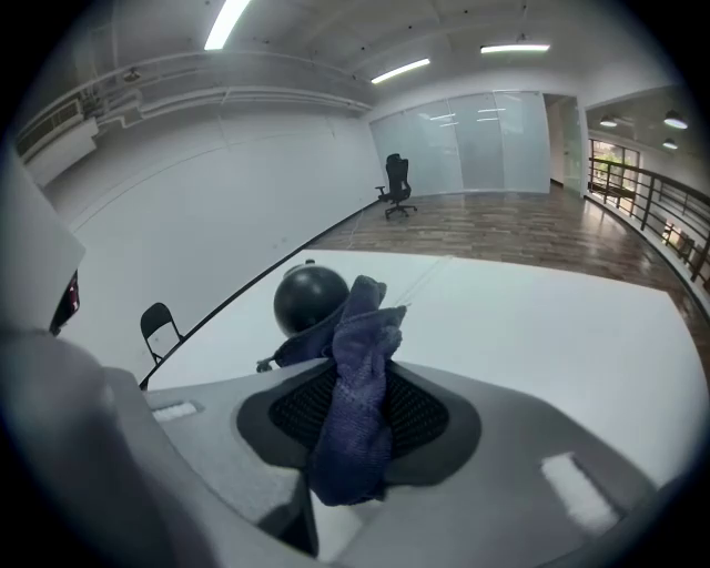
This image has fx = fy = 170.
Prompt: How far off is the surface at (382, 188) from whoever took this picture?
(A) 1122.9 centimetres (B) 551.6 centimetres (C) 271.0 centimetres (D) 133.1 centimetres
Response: C

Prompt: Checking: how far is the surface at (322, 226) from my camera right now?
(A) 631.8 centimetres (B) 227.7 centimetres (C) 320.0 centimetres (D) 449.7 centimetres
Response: C

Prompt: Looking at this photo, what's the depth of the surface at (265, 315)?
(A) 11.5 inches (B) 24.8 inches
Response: A

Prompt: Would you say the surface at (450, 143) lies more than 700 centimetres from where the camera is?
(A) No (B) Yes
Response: A

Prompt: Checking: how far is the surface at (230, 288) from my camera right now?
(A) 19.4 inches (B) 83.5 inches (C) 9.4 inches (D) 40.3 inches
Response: B

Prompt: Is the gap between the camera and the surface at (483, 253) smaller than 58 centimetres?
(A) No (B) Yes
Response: A

